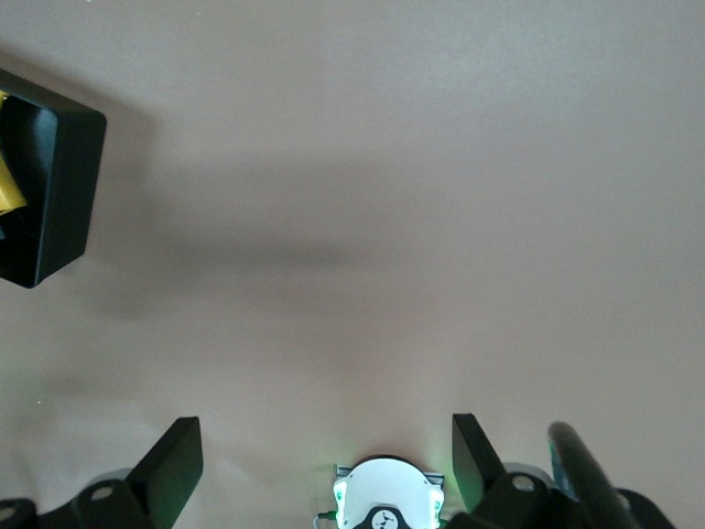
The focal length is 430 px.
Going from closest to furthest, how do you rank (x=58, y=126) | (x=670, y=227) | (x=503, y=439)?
(x=58, y=126), (x=670, y=227), (x=503, y=439)

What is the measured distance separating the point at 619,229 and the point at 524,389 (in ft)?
0.876

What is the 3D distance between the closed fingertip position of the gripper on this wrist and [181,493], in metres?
0.056

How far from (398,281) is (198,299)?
0.308m

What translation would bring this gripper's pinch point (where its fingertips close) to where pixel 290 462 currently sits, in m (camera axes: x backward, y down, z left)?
(-0.591, 0.289, 0.105)

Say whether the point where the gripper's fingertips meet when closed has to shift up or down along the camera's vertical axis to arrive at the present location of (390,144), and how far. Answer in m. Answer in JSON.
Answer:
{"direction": "up", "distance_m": 0.214}

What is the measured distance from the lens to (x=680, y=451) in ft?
2.119

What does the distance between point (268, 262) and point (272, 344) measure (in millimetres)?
137

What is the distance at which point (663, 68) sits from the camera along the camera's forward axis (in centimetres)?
47.5

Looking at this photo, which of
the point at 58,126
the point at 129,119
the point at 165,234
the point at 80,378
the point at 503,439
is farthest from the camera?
the point at 80,378

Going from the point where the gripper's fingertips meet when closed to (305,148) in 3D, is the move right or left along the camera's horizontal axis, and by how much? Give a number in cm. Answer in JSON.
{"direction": "left", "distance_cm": 5.4}

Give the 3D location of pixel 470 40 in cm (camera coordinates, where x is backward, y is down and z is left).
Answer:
(-48.8, -26.1, -13.3)

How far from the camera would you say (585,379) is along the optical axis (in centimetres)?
62.4

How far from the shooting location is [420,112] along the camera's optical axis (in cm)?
52.3

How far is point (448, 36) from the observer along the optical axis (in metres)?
0.490

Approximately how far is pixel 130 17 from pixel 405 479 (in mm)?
769

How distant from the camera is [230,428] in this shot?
2.440 feet

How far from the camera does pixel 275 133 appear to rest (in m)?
0.554

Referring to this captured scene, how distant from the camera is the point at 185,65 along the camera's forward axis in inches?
21.10

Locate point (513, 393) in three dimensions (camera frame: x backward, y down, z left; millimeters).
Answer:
(-648, 195, -242)

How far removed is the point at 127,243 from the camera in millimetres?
637

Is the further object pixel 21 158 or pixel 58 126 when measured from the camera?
pixel 21 158

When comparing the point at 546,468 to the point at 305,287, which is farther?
the point at 546,468

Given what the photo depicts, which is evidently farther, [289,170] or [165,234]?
[165,234]

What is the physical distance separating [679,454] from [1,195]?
3.440 ft

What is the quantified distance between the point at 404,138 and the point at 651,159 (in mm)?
298

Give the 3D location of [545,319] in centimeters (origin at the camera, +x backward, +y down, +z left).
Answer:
(-59.9, 7.4, -26.8)
